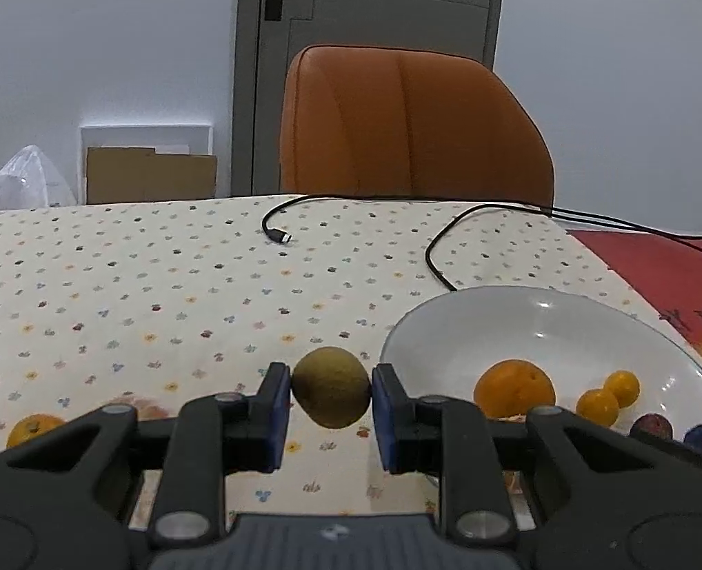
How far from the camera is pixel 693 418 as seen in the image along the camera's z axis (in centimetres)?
24.3

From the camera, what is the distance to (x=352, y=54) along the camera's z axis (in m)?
0.647

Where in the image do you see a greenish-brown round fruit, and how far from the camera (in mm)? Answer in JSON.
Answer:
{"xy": [331, 395], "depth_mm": 143}

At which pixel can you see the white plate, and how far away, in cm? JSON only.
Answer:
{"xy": [673, 353], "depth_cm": 28.0}

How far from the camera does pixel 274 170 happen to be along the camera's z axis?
1704 millimetres

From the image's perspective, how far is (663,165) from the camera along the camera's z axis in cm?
95.2

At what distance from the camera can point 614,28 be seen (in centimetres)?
103.0

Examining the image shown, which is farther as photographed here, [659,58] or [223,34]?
[223,34]

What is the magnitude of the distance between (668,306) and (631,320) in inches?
6.06

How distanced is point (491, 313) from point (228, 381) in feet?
0.543

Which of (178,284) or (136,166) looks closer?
(178,284)

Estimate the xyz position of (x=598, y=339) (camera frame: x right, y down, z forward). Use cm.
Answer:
(16.4, 3.8, 31.0)

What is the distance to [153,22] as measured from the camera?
1.375 meters

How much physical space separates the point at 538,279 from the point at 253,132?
4.528 ft

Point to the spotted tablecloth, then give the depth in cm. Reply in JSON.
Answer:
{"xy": [64, 291], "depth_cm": 33.9}

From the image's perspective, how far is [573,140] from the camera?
4.167 feet

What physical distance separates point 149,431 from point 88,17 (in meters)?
1.693

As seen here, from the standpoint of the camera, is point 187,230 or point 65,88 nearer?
point 187,230

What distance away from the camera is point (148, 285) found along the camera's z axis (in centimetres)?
35.8

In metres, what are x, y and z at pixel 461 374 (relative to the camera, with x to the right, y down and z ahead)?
(0.064, 0.052, 0.291)
